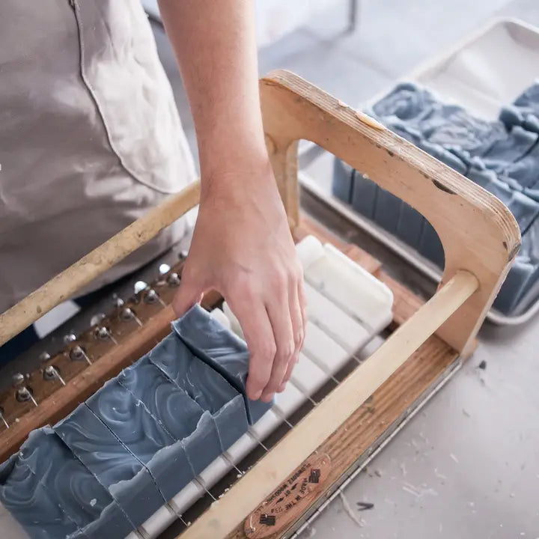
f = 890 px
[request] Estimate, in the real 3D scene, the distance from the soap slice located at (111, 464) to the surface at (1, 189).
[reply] 8.1 inches
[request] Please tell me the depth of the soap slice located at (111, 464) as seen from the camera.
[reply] 23.0 inches
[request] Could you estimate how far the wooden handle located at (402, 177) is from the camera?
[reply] 24.4 inches
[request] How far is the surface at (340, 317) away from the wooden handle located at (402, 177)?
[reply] 5.6 inches
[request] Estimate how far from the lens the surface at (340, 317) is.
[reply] 27.9 inches
